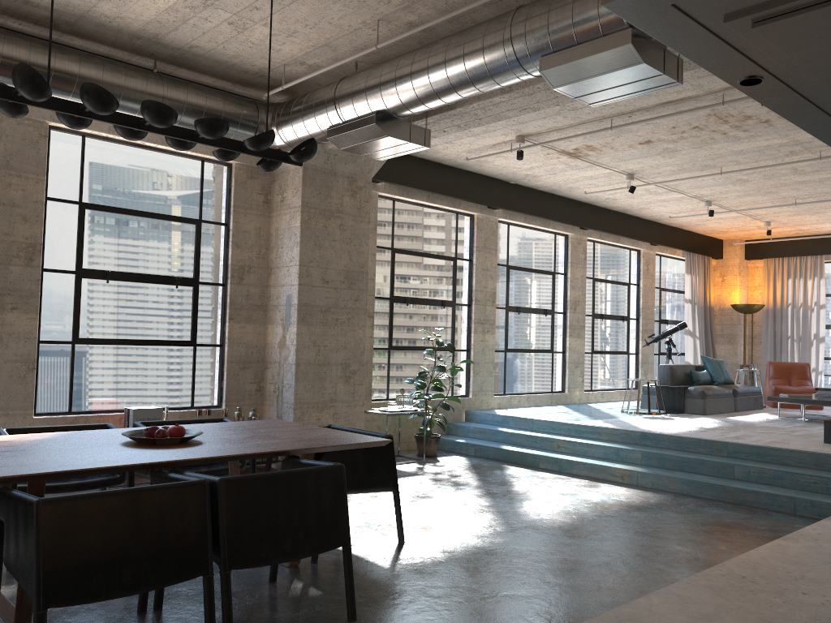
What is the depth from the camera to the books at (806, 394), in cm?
984.0
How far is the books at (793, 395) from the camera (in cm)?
984.5
